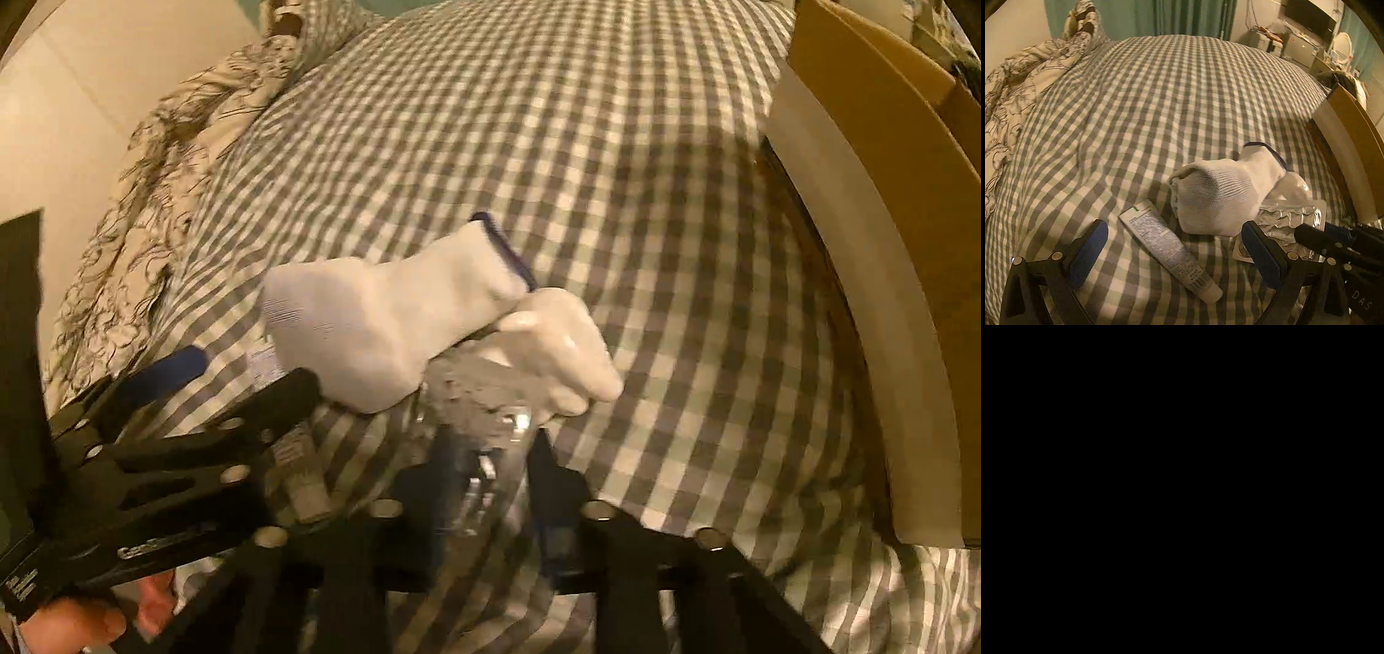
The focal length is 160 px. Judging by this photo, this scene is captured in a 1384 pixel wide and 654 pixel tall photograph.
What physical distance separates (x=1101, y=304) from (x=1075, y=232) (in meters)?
0.053

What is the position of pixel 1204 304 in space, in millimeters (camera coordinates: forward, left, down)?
(101, -20, 122)

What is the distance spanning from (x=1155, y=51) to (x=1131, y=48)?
0.080 metres

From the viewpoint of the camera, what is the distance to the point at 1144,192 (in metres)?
0.154

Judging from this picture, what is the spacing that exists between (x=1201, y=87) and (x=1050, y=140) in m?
0.243

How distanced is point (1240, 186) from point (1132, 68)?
0.283 metres

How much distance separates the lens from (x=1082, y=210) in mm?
100

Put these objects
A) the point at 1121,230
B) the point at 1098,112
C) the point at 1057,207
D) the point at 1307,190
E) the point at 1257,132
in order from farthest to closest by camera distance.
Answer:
the point at 1257,132 > the point at 1098,112 > the point at 1307,190 > the point at 1121,230 > the point at 1057,207

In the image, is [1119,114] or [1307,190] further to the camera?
[1119,114]

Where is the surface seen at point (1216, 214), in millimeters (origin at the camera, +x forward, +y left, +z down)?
(118, -24, 39)

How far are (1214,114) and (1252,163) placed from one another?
10.8 cm

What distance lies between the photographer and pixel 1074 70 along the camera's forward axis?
250 mm

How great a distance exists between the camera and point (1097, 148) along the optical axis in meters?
0.166

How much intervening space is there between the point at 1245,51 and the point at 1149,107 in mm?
387

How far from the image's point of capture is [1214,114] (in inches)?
8.95

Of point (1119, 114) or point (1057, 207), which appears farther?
point (1119, 114)

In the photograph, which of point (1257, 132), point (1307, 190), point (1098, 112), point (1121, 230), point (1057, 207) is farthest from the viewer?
point (1257, 132)

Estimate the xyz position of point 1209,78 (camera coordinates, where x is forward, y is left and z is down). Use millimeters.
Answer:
(271, -47, -155)

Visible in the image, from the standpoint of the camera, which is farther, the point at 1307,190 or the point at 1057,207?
the point at 1307,190

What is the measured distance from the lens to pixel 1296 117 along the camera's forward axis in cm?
24.3

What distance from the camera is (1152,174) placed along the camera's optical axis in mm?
166

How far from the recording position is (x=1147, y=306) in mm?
74

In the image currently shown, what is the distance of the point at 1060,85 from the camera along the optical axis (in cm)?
21.5
